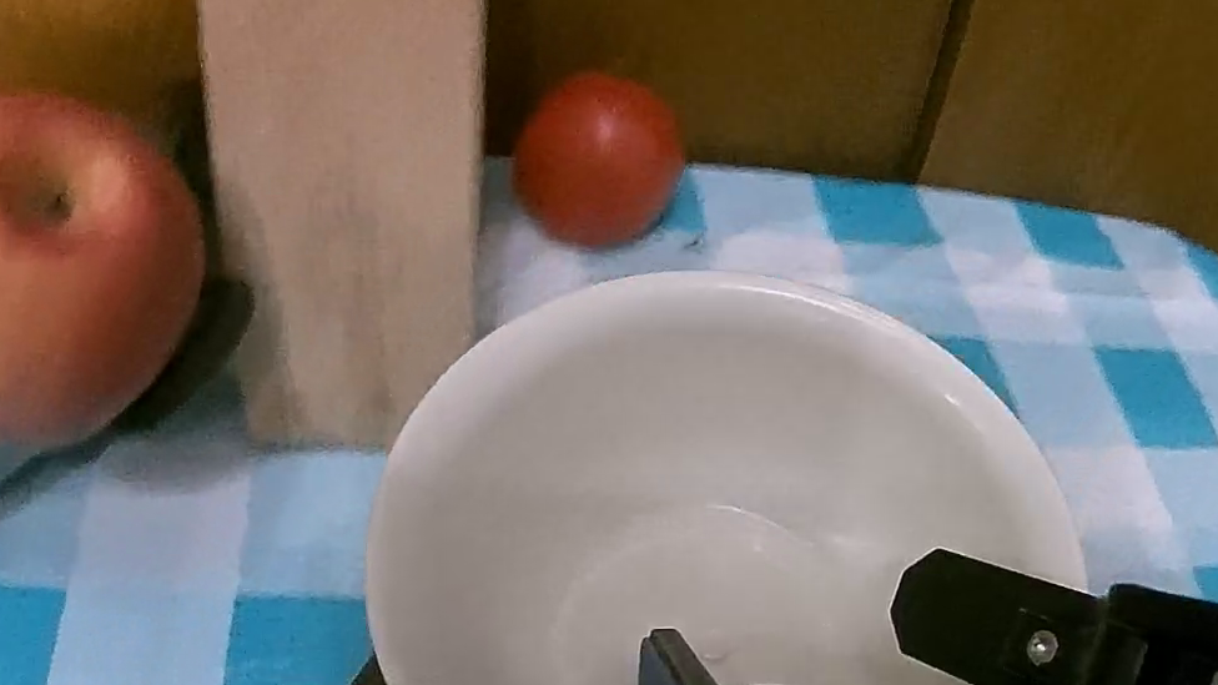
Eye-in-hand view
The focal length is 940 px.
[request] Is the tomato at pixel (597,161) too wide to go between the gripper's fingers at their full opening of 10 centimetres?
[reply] no
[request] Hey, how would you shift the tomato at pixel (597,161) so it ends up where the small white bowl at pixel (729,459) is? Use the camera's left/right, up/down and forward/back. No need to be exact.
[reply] 1 centimetre to the right, 10 centimetres down, 16 centimetres back
